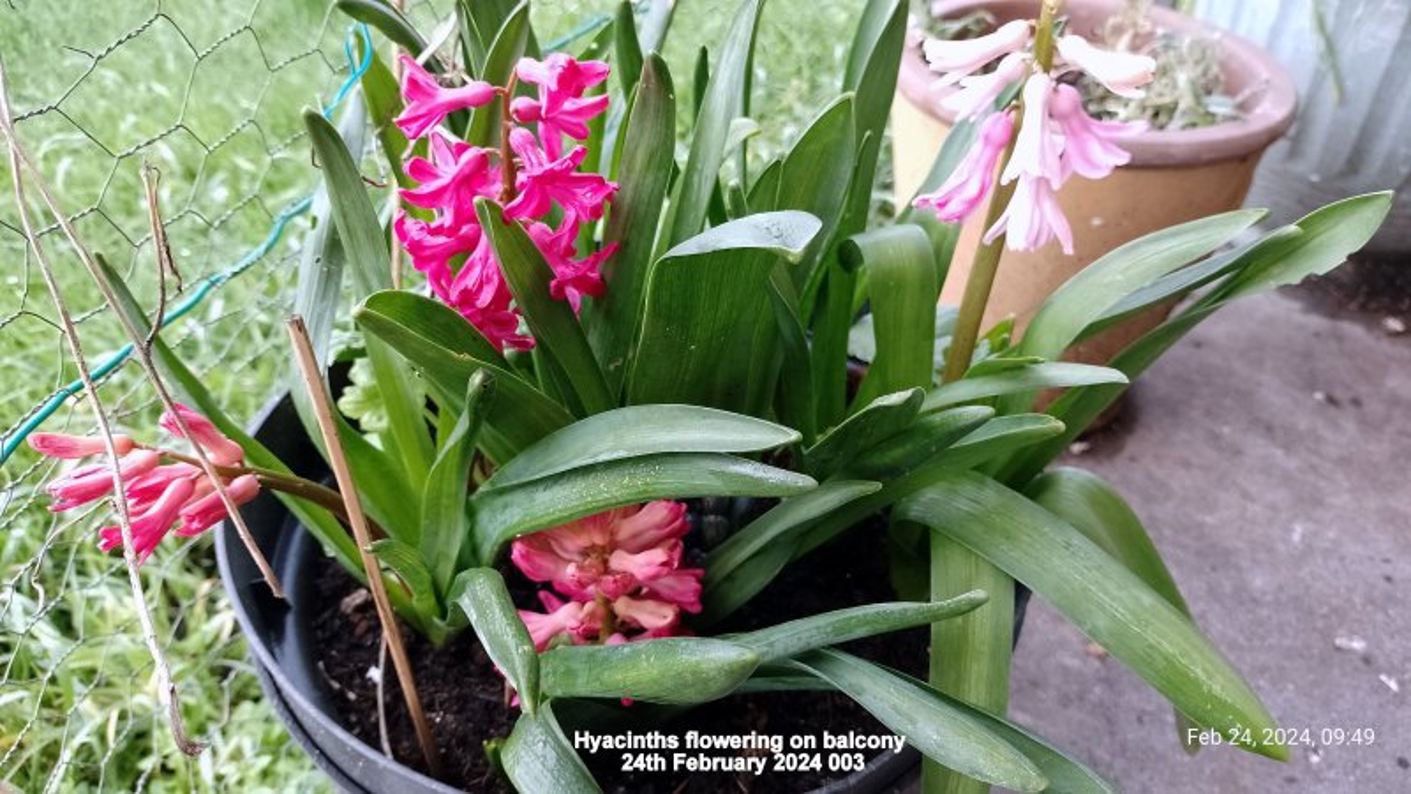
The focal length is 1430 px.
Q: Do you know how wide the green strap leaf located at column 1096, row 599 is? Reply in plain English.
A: My estimate is 2.6 centimeters.
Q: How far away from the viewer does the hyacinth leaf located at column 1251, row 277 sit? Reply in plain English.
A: I'd estimate 53.0 centimeters.
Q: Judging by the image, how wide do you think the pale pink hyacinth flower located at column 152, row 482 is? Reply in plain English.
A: Probably around 4.7 centimeters.
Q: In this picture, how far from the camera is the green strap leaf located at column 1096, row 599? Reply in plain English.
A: It's about 48.5 centimeters away.
